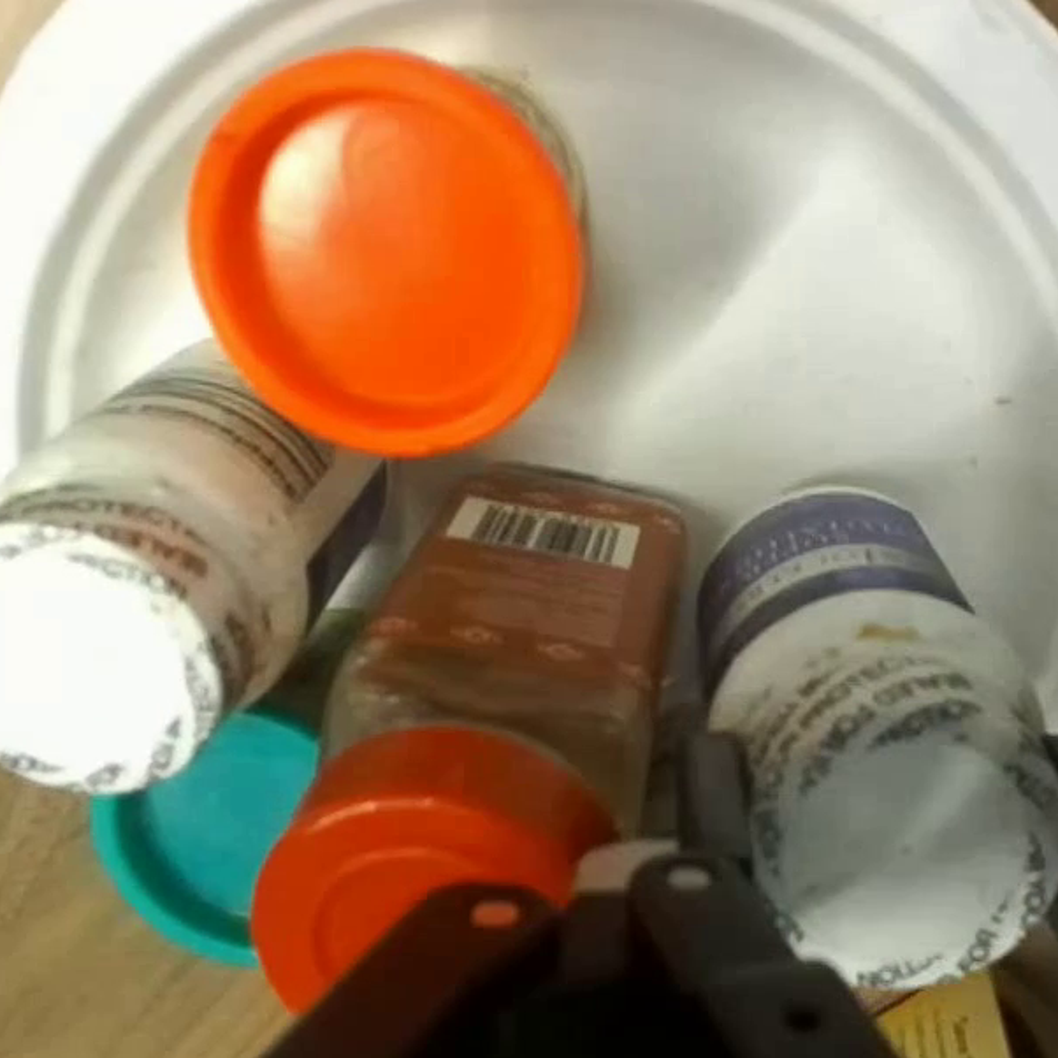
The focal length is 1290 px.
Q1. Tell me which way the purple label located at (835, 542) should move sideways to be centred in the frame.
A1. left

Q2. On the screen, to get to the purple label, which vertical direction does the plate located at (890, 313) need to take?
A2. down

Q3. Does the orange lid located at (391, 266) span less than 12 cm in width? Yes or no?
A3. yes

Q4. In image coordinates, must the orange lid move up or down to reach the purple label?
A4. down

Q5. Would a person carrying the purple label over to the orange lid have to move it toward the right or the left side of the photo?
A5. left

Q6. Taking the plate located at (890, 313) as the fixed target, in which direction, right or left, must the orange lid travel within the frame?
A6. right

